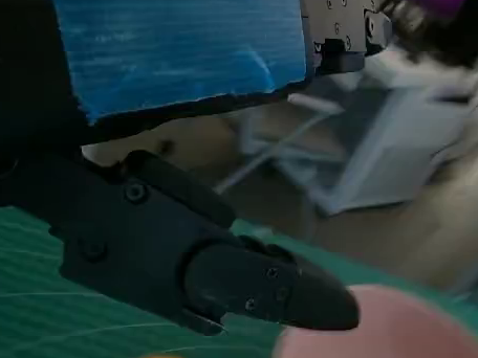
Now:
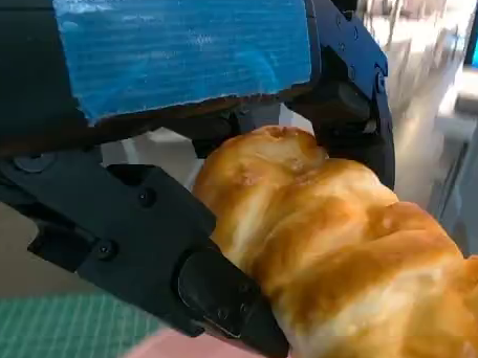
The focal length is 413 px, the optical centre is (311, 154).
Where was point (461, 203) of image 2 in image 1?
out of view
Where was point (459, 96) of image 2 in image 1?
out of view
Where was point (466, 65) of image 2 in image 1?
out of view
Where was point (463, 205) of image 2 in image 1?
out of view
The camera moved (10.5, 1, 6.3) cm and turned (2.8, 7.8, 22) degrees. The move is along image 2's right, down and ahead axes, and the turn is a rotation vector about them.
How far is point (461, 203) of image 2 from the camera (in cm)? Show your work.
In image 1: out of view, so can't triangulate
Estimated depth ≈ 95.7 cm
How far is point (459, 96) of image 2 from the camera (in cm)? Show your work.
In image 1: out of view, so can't triangulate
Estimated depth ≈ 98.5 cm
